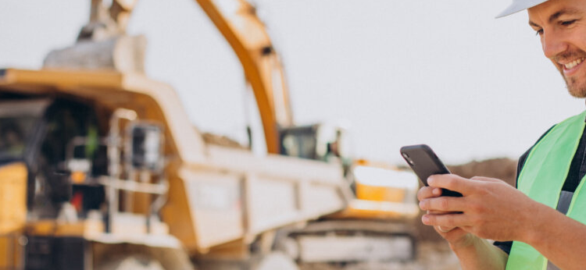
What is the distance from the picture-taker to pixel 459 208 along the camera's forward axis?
1.52 meters

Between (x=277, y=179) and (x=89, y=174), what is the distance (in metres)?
2.56

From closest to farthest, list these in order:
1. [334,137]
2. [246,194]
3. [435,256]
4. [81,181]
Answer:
[81,181], [246,194], [334,137], [435,256]

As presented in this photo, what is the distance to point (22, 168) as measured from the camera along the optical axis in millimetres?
6953

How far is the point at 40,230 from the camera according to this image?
6736mm

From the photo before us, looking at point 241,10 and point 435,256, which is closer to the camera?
point 241,10

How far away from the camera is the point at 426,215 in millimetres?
1669

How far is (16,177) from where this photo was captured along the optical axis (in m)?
6.90

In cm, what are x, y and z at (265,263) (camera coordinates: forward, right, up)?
(923, -32, -150)

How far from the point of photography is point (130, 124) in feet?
22.1

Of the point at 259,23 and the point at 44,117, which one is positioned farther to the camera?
the point at 259,23

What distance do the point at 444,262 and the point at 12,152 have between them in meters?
8.97

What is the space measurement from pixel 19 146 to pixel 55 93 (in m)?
0.57

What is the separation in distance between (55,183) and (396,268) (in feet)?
24.0

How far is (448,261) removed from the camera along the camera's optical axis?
13518 mm

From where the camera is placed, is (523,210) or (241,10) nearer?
(523,210)

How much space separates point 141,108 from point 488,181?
6.28m

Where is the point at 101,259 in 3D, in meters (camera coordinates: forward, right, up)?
(7.06, -1.68, -1.10)

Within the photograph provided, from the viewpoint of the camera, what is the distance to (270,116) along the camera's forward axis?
11112 millimetres

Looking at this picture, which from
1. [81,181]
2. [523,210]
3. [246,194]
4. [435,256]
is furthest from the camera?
[435,256]

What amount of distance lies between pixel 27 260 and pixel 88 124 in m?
1.45

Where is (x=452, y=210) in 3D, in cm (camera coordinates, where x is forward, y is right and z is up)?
(154, 31, -15)

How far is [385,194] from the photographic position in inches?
472
